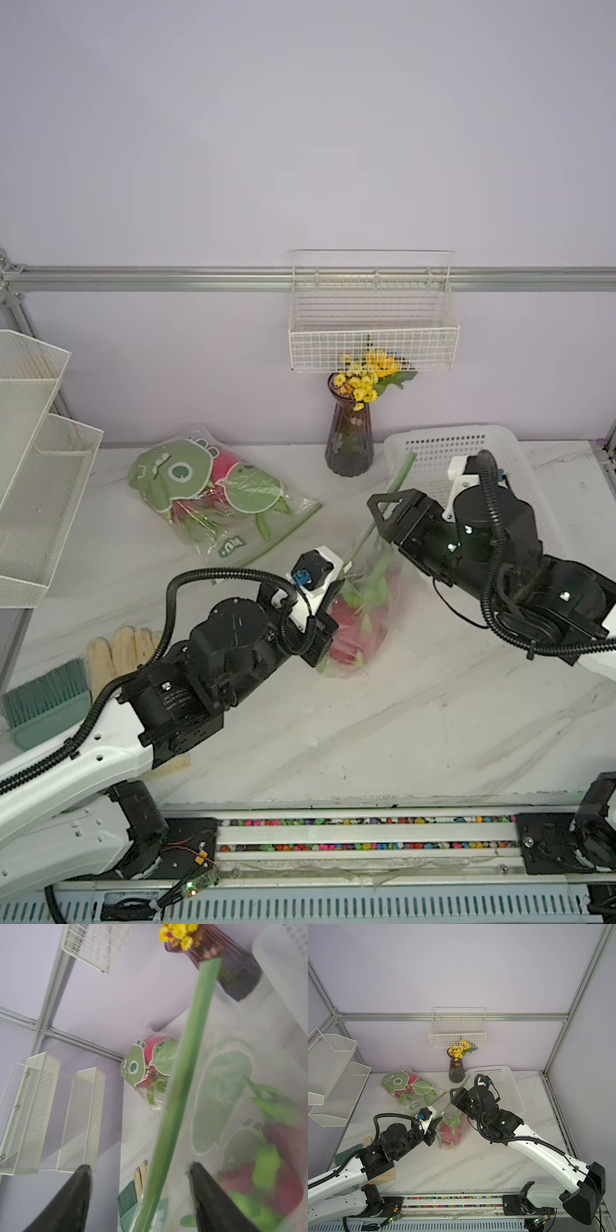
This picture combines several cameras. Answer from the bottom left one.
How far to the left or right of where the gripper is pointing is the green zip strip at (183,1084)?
25mm right

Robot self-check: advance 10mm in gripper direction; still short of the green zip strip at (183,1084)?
Yes

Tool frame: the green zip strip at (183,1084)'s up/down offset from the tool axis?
39mm up

